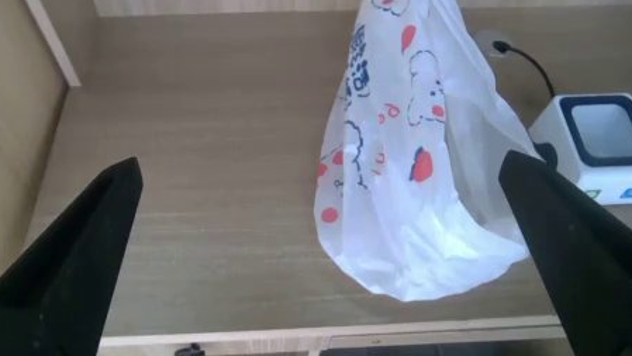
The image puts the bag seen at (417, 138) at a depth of 15.8in.
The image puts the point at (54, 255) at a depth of 3.3in.
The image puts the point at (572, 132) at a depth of 20.8in.
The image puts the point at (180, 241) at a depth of 18.6in.
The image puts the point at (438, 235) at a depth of 15.3in.
